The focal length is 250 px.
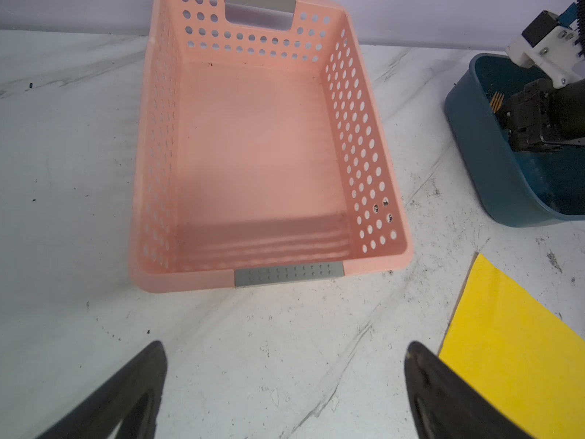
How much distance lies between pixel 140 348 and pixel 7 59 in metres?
0.329

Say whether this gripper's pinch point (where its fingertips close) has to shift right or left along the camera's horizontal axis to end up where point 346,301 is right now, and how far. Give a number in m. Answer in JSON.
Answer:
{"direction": "right", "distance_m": 0.059}

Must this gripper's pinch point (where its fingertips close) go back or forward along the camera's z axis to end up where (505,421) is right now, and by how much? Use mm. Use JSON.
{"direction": "back", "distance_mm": 34}

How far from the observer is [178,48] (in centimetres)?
29.4

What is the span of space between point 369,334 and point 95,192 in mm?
305

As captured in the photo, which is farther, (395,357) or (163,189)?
(395,357)

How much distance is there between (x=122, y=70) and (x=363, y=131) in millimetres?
294

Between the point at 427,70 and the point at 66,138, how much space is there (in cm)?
52.7

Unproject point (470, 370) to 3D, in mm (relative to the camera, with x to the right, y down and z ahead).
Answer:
(188, 149, 266)

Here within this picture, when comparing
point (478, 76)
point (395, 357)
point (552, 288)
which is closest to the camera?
point (395, 357)

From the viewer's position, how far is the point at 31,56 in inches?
10.65

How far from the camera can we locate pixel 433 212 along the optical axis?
32.8 cm

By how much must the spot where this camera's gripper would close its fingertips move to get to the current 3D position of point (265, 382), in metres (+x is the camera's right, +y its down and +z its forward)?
(-0.022, 0.086, 0.127)

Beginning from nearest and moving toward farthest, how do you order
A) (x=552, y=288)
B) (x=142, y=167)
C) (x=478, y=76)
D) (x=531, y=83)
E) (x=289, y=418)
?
1. (x=142, y=167)
2. (x=289, y=418)
3. (x=531, y=83)
4. (x=552, y=288)
5. (x=478, y=76)

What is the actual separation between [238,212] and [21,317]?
7.62 inches

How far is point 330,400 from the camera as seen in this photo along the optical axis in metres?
0.228

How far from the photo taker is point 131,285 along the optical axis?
0.727 ft

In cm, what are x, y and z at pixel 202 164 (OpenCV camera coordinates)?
(-10.1, -5.7, 27.2)

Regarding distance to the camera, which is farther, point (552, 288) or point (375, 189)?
point (552, 288)

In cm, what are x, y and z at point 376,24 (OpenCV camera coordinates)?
(14.6, -31.8, 42.9)

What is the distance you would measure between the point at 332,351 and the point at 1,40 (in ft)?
1.578

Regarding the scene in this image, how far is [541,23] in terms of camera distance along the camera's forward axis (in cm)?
28.7

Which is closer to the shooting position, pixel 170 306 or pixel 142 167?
pixel 142 167

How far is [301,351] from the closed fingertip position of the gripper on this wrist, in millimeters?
157

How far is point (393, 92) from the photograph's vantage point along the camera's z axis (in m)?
0.389

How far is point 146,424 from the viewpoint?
3.23 inches

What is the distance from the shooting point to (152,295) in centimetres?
22.3
